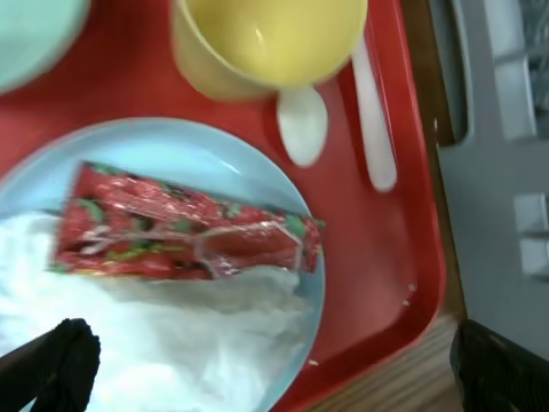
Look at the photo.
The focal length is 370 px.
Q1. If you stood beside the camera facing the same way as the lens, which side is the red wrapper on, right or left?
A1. Left

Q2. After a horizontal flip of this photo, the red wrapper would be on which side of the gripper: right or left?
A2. Right

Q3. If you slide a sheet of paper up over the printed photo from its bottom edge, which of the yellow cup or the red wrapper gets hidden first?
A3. The red wrapper

